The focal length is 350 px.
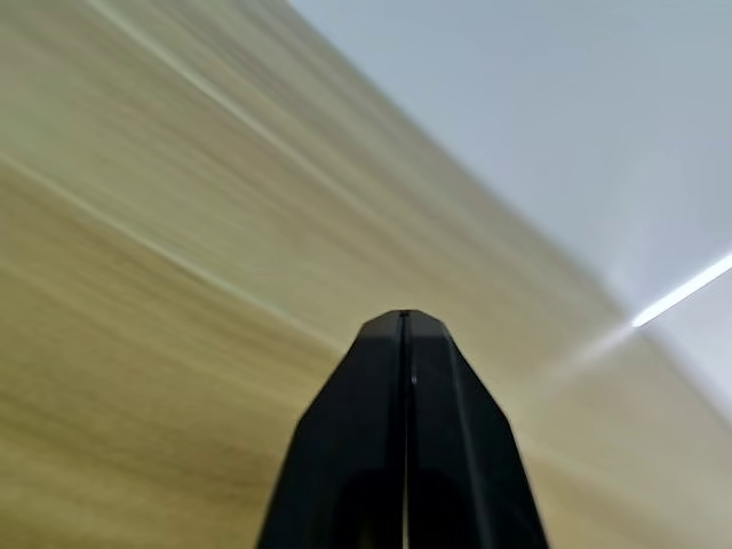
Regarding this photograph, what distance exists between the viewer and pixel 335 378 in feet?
0.22

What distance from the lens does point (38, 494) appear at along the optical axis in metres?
0.09

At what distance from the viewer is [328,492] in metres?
0.05
